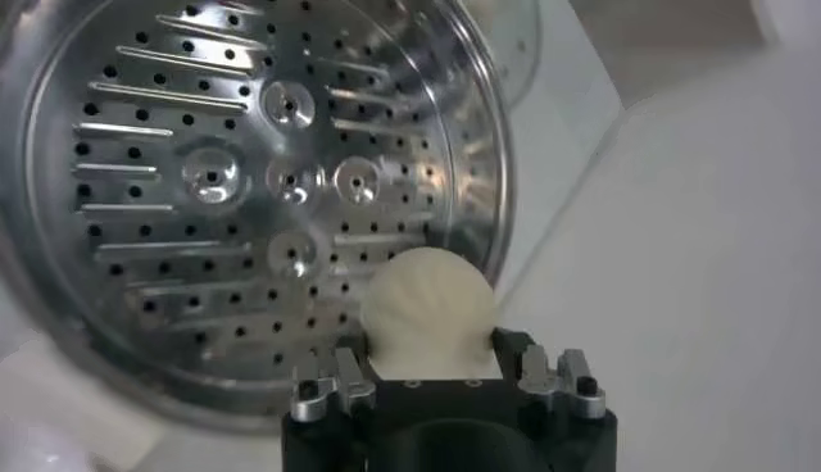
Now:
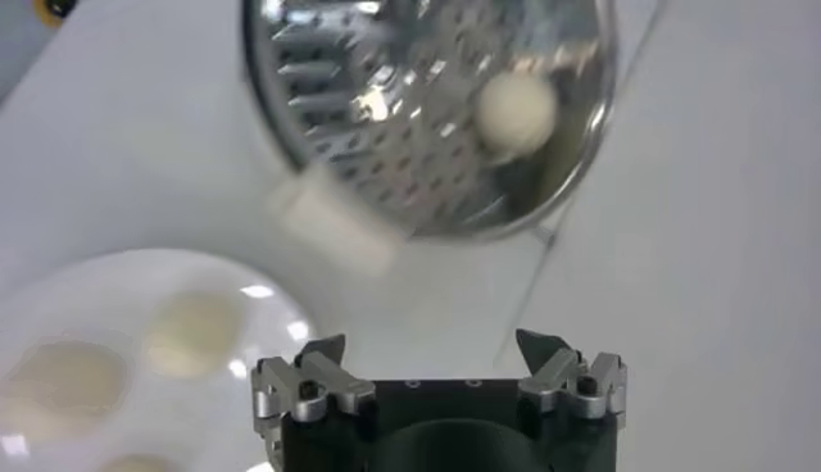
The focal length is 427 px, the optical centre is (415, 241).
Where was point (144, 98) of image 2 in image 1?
out of view
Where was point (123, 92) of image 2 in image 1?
out of view
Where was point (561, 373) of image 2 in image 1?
on the gripper
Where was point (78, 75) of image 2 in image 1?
out of view
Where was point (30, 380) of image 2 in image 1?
out of view
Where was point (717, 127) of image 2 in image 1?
[645, 272]
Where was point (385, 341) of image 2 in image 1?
out of view
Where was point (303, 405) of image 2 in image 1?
on the gripper
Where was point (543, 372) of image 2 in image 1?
on the gripper
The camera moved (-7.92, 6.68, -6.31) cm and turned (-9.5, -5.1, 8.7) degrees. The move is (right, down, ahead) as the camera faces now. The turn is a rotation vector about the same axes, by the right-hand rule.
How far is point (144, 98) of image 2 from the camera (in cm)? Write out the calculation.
Match in image 1: out of view, so can't triangulate
Depth by eye: about 39.4 cm
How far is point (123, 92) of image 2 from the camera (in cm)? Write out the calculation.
Match in image 1: out of view, so can't triangulate
Depth by eye: about 38.7 cm
